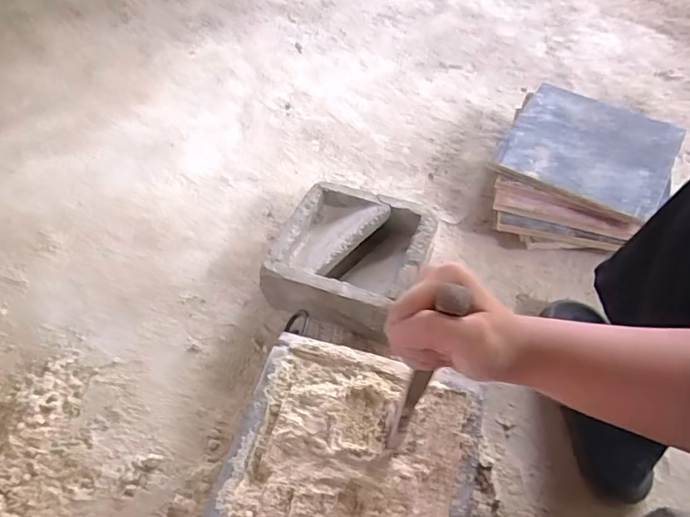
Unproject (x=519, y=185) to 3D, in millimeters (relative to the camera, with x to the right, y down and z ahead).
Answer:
(272, -113, 810)

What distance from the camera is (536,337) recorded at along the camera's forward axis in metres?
0.33

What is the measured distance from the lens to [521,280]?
810mm

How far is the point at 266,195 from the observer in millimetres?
900

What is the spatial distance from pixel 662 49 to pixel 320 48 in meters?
0.79

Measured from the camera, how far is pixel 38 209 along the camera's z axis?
848 millimetres

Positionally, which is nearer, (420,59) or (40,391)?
(40,391)

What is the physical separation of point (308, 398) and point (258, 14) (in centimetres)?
97.6

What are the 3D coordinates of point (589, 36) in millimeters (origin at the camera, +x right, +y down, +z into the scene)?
(575, -522, 1225)

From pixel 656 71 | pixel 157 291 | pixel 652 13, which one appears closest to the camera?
pixel 157 291

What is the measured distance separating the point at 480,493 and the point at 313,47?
3.107 feet

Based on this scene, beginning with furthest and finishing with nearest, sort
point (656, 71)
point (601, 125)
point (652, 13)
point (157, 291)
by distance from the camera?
1. point (652, 13)
2. point (656, 71)
3. point (601, 125)
4. point (157, 291)

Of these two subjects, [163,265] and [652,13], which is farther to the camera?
[652,13]

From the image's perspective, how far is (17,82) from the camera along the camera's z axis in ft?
3.39

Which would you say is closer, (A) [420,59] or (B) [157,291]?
(B) [157,291]

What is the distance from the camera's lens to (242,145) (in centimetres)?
95.4

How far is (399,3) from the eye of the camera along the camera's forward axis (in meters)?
1.28

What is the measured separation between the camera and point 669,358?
1.065 ft

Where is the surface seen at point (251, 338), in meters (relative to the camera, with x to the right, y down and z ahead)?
(-0.132, 0.114, 0.739)

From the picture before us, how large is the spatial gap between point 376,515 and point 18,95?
3.301ft

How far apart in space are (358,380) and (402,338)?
0.28 meters

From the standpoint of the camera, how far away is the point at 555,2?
1328mm

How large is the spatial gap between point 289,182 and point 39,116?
0.50 m
